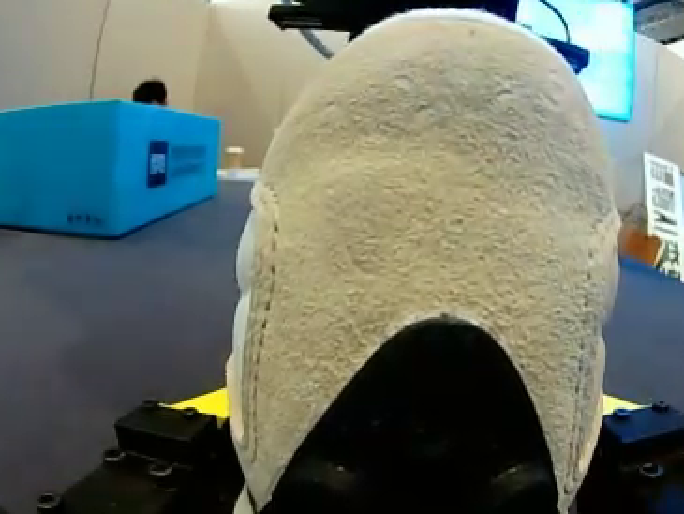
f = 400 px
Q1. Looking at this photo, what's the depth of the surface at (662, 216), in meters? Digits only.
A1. 1.77

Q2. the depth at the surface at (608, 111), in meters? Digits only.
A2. 1.49

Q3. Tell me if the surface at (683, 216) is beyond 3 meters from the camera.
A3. Nope

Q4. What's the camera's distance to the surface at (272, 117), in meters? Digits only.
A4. 2.40

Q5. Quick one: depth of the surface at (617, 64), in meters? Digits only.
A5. 1.42

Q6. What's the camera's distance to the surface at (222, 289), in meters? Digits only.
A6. 0.28

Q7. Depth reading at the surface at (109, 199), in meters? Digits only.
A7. 0.36

